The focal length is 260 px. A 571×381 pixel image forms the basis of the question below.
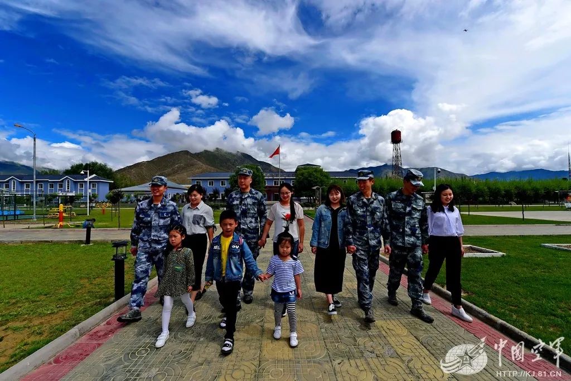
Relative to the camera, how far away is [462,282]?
5.32m

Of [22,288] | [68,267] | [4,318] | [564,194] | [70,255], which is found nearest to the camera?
[4,318]

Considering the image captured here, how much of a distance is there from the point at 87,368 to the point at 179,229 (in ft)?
5.43

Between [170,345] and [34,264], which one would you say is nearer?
[170,345]

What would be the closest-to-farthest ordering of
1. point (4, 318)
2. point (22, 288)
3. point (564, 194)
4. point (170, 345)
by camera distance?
point (170, 345), point (4, 318), point (22, 288), point (564, 194)

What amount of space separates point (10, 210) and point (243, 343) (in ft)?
111

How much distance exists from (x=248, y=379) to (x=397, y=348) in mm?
1741

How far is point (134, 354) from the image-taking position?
298cm

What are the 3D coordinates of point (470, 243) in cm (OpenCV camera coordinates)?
(691, 197, 990)

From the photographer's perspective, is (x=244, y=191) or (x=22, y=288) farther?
(x=22, y=288)

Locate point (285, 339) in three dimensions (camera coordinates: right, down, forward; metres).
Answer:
(0.00, 1.83, 3.27)

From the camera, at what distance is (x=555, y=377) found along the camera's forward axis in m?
2.61

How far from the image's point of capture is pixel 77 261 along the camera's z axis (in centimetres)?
750

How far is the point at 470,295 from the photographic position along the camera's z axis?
4586 millimetres

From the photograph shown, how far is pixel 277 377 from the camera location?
2.57 metres

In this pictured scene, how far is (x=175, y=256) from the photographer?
11.0 ft

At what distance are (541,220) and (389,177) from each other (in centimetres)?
4521

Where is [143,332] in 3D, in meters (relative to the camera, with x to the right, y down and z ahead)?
(-1.87, 1.86, 3.49)

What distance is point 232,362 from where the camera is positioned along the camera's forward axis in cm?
281

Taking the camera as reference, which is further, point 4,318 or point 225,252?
point 4,318

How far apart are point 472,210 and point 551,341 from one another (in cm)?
3803

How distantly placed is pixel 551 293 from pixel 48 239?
16272 mm

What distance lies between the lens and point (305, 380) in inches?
99.6
